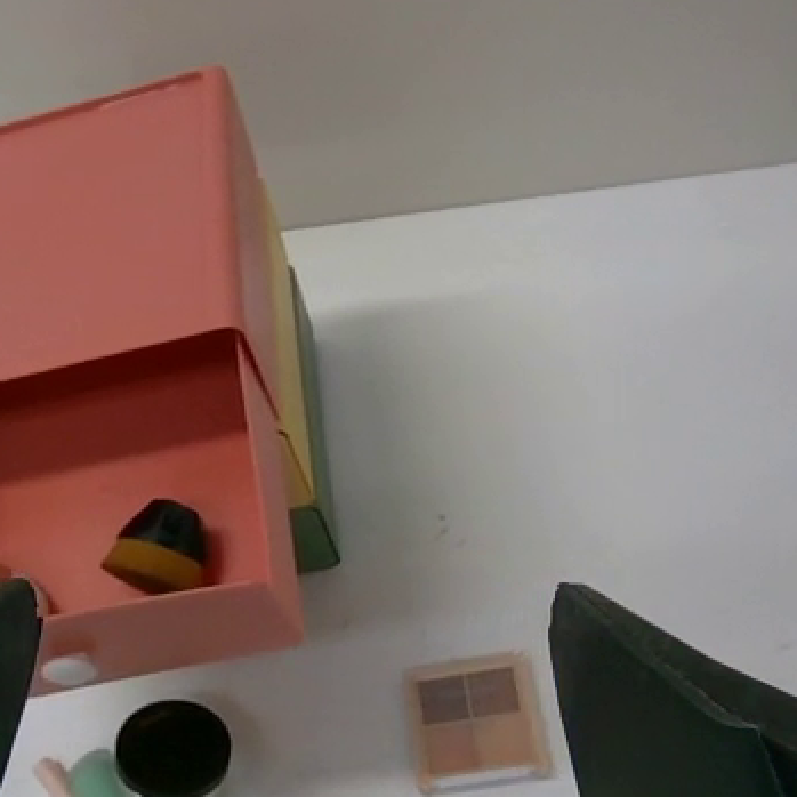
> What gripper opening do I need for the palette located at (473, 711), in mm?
Somewhere near 66 mm.
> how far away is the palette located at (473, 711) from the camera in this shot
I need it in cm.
That's 48.1 cm.
